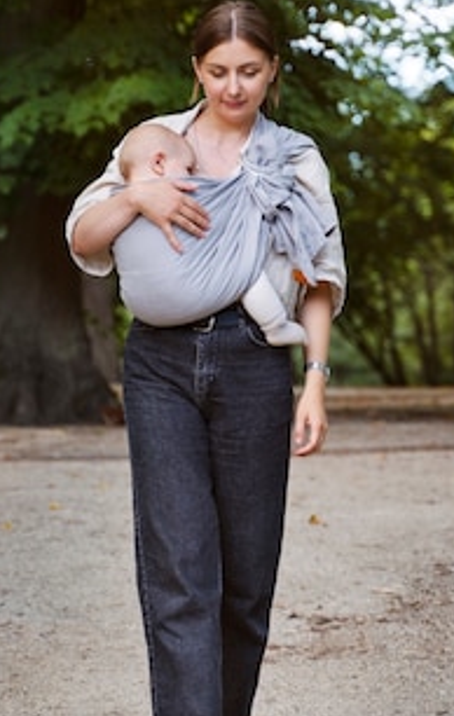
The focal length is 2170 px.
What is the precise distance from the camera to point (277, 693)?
6.29m

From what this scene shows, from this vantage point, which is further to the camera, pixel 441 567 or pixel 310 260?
pixel 441 567

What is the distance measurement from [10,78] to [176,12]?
1.51 metres

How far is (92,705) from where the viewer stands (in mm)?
6140

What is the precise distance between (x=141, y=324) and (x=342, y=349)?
35.4 m

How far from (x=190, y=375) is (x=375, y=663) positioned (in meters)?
2.08

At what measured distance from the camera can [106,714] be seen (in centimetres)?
601

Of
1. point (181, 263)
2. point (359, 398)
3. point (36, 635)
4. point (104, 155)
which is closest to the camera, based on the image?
point (181, 263)

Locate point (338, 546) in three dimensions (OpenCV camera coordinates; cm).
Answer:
(49, 83, 964)

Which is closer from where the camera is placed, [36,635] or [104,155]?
[36,635]

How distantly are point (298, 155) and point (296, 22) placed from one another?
11211 millimetres

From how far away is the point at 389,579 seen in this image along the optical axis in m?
8.58

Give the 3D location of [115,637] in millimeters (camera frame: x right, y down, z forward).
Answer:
(-371, 931, 7308)

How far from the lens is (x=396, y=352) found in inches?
1438

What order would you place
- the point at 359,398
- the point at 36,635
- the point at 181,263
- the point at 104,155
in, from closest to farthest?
the point at 181,263 → the point at 36,635 → the point at 104,155 → the point at 359,398

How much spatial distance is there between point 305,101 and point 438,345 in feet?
74.7

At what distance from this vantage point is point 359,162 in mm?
19856

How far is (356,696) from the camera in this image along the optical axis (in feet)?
20.4

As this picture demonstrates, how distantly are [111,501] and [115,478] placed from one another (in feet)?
4.39

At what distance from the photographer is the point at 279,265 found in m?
4.99

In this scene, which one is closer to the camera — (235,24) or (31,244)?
(235,24)

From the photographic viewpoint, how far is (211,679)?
16.2 feet

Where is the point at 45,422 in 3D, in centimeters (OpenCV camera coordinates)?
(-148, 52, 1775)
